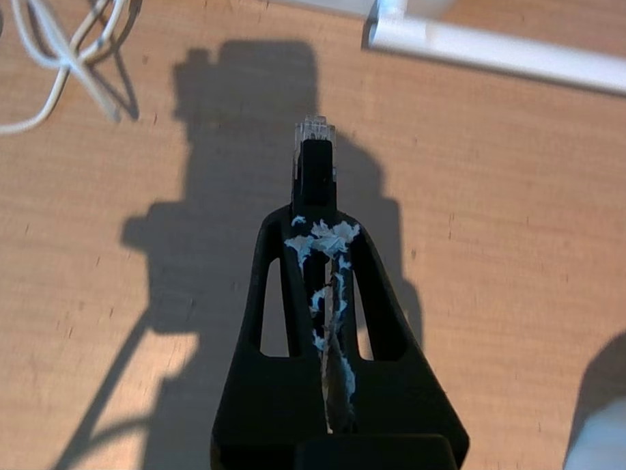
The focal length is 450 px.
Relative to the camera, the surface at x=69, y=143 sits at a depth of 193 millimeters.
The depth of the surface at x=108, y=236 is 190 millimeters.
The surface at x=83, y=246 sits 189 millimeters from the camera.
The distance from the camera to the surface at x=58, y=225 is 188 millimeters.
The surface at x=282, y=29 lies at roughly 219 millimeters from the camera.
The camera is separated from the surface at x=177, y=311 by 195 millimeters.
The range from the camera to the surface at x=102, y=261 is 190 millimeters.
